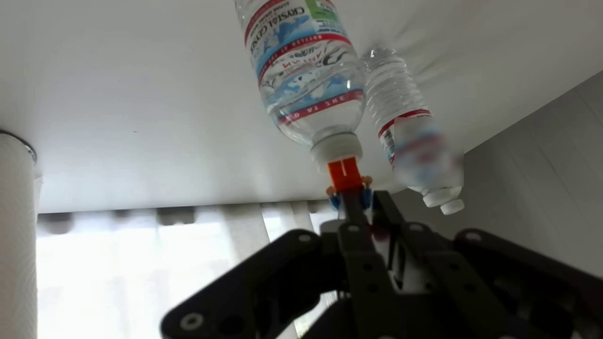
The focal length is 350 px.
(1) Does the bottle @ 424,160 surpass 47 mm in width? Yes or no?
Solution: Yes.
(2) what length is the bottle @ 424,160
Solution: 218 mm.
